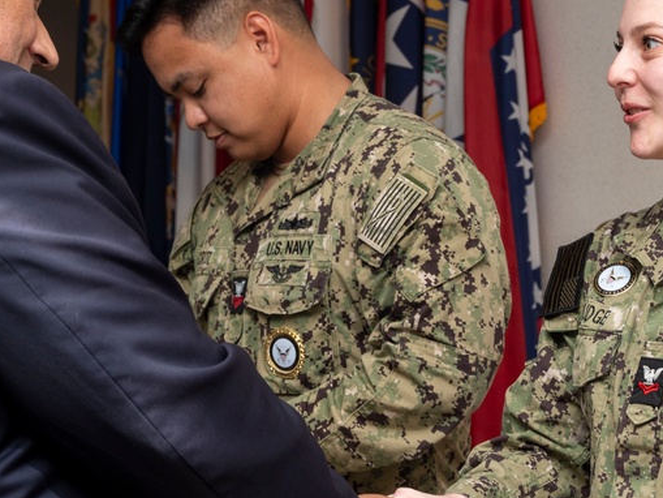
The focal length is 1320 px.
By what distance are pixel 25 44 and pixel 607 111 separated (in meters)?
1.83

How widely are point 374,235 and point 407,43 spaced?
1.31 meters

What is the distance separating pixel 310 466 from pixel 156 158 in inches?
113

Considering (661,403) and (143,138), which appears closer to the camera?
(661,403)

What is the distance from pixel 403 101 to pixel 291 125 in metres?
0.97

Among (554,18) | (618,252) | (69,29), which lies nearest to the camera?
(618,252)

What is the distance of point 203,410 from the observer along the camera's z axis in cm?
125

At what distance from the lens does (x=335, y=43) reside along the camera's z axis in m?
3.45

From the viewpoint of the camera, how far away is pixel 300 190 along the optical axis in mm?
2241

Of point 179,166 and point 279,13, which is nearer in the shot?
point 279,13

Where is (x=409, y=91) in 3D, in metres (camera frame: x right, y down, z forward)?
(0.19, -0.39, 3.26)

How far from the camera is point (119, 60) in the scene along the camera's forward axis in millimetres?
4271

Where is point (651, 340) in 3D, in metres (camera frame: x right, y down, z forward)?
(0.40, 0.12, 1.66)

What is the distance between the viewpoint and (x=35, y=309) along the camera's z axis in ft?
3.85

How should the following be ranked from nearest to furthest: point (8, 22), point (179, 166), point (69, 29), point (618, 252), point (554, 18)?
point (8, 22)
point (618, 252)
point (554, 18)
point (179, 166)
point (69, 29)

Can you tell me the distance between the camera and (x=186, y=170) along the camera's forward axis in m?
3.82

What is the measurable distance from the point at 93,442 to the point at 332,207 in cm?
99

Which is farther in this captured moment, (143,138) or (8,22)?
(143,138)

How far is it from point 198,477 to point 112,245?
0.23m

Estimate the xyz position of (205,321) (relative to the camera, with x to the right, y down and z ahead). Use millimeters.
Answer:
(-227, 130, 2373)

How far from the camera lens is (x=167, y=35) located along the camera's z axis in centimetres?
233

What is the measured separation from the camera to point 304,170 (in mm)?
2255

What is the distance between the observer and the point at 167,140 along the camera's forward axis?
4.10m
